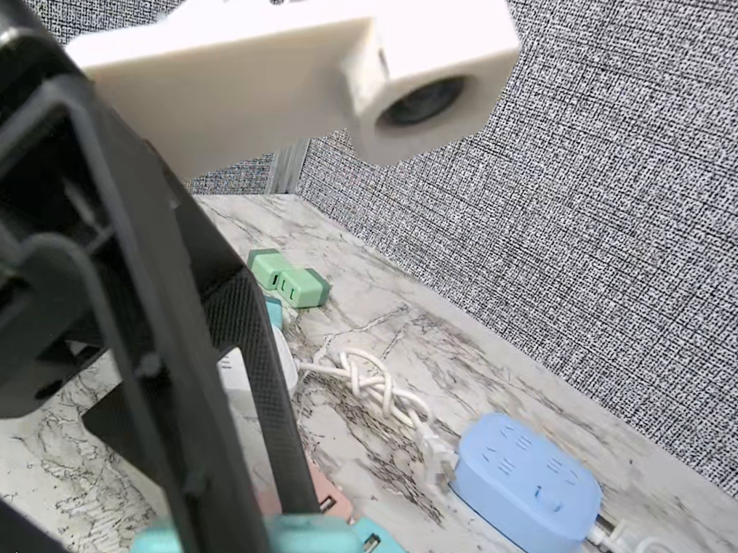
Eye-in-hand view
What distance is the spot at pixel (x=409, y=522) from the camera at? Use inches. Roughly is fine. Just the number. Answer: 14
What distance is the spot at pixel (x=400, y=93) from the camera at? Use inches. Roughly is fine. Just the number. Answer: 4
What distance is the spot at pixel (x=549, y=261) from the camera at? Use inches. Roughly is fine. Just the number. Answer: 26
